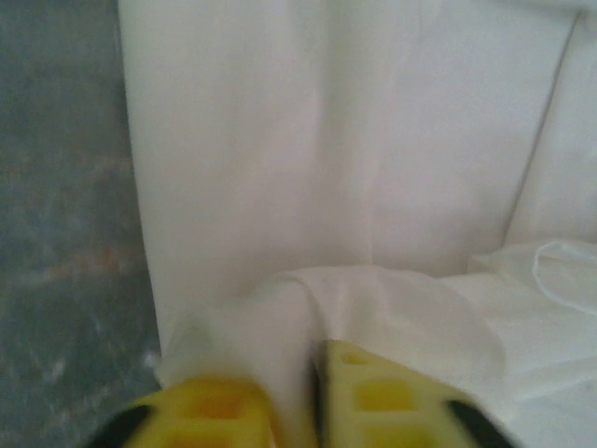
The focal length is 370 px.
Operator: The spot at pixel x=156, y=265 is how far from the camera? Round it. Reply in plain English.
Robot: The spot at pixel x=156, y=265 lies at roughly 12 cm from the camera.
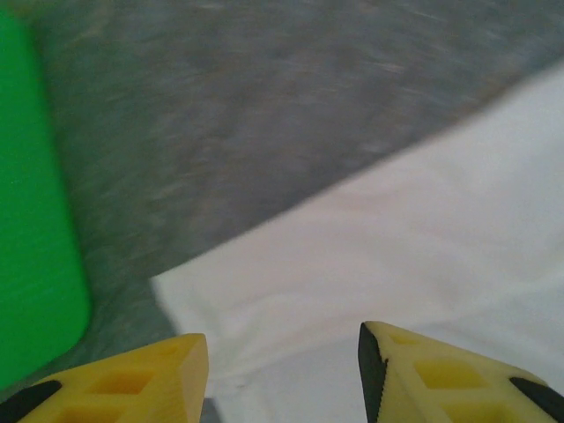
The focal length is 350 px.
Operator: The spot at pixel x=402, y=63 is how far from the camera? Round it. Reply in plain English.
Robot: The spot at pixel x=402, y=63 lies at roughly 20 cm from the camera.
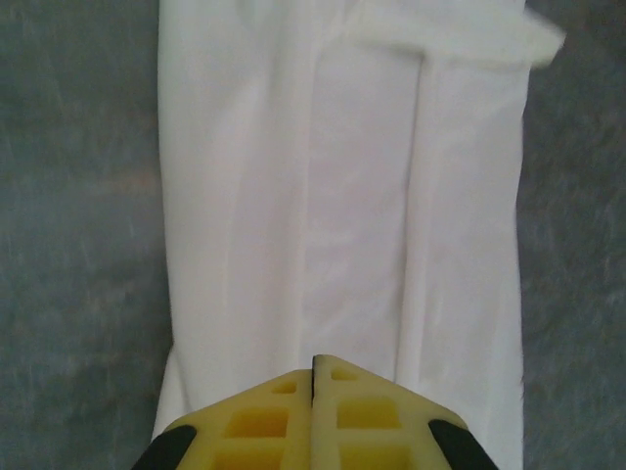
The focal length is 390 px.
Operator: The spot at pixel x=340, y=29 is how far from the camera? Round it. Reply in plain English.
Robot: The spot at pixel x=340, y=29 lies at roughly 24 cm from the camera.
